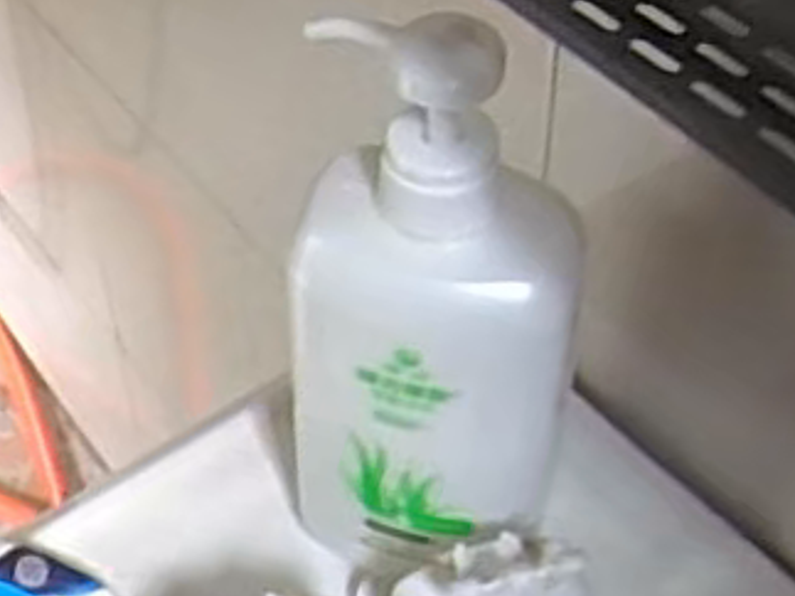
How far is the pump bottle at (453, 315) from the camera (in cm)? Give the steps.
Edges: (426, 14), (426, 551)
Physical size ≈ 17.1 cm
Apparent size = 551 − 14 = 537 px
Focal length ≈ 1400 px
Depth = focal length × physical size ÷ apparent size = 1400 × 17.1 ÷ 537 = 44.6 cm
